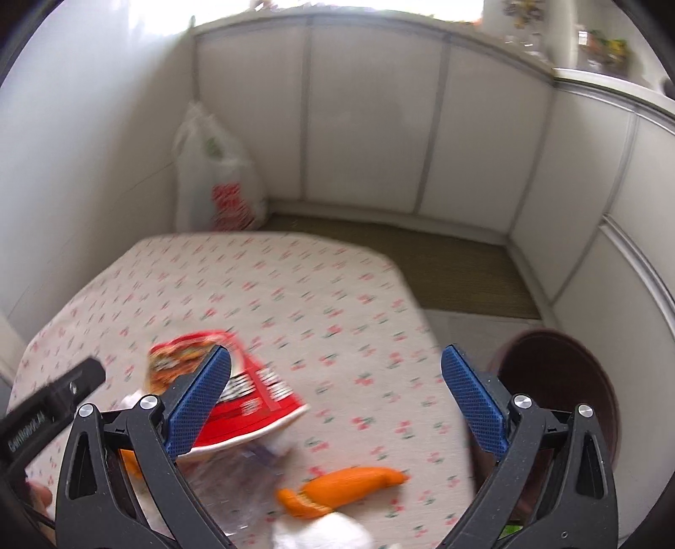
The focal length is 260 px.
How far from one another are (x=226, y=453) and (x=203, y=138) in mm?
762

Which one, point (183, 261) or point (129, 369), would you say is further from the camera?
point (183, 261)

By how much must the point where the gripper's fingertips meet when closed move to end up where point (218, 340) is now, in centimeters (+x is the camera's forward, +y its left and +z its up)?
(4.9, 9.2, -1.2)

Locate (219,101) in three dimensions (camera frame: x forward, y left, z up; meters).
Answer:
(0.652, 0.390, 0.575)

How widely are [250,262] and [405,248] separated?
0.61m

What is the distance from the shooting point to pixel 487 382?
0.07 meters

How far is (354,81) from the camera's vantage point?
59.9 centimetres

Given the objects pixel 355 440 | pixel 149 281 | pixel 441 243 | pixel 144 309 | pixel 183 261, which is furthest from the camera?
pixel 441 243

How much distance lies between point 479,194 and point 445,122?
283 mm

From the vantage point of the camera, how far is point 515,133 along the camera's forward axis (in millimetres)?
603

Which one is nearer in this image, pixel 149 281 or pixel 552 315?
pixel 149 281

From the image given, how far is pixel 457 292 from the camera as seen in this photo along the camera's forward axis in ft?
2.36

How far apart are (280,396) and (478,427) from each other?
0.497 ft

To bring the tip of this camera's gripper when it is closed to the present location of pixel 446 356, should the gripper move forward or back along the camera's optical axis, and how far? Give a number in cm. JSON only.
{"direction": "back", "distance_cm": 2.9}

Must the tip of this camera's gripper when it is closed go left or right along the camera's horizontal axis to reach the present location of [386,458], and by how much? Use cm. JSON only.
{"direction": "right", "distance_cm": 4.1}

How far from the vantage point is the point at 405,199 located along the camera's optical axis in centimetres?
84.4

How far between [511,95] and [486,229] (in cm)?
51.9

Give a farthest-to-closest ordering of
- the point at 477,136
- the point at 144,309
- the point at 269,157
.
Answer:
the point at 269,157 > the point at 477,136 > the point at 144,309

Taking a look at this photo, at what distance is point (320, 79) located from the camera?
0.60 m

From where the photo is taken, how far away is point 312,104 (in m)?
0.66

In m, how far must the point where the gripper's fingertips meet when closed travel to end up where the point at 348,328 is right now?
0.16

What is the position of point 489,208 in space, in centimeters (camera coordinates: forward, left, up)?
(80.6, -55.0, 24.6)

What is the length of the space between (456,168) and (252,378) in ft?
2.74

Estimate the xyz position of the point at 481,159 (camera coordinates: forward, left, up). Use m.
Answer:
(0.695, -0.468, 0.382)

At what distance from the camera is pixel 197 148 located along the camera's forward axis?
0.59m

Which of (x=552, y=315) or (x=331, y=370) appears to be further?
(x=552, y=315)

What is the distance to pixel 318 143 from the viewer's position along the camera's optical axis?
747 mm
